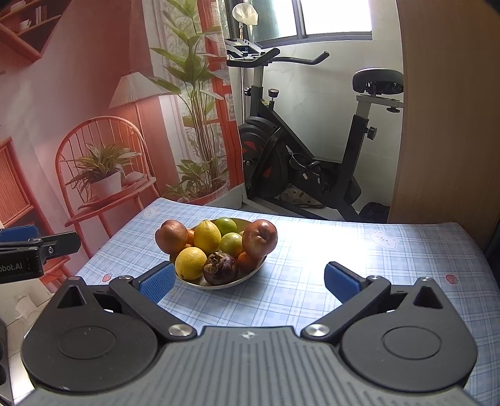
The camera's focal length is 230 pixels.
How wide does the hand have to open to take the apple seen at x=259, y=240?
Options: 2.3 in | 0.2 in | 0.5 in | 1.0 in
2.3 in
